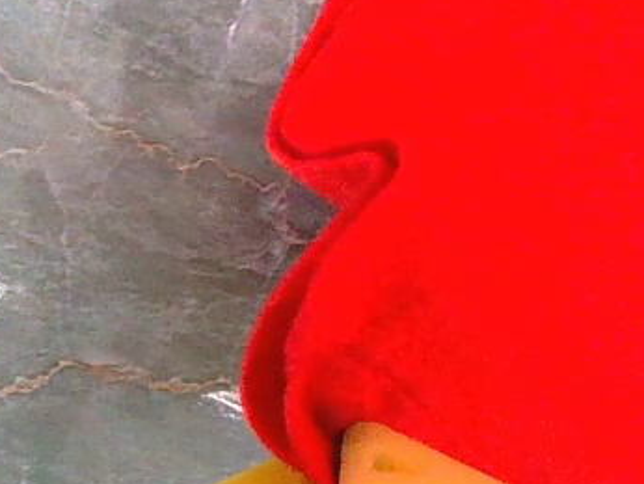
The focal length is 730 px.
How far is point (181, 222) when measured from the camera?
0.104 m

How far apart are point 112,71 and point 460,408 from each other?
0.218 feet

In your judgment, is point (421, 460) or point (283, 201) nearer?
point (421, 460)

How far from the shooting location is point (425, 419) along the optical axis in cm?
10.2

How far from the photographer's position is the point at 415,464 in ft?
0.273

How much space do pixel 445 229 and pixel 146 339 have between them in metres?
0.047

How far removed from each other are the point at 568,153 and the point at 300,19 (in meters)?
0.041

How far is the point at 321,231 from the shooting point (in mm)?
107

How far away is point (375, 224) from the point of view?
0.315ft

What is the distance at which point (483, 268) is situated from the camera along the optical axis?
0.335ft

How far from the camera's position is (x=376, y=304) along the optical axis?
0.318 feet

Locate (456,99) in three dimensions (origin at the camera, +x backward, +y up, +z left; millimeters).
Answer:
(-96, 19, -18)

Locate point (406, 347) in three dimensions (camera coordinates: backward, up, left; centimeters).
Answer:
(-10.0, -1.4, -1.1)

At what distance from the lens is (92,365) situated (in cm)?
10.9

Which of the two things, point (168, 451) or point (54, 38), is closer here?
point (54, 38)

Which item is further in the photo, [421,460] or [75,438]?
[75,438]

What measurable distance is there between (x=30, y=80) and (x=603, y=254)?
0.082 metres

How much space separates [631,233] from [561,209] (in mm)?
12

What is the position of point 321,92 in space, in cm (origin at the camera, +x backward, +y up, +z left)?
(-9.7, 2.0, 0.0)

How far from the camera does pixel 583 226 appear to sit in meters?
0.103
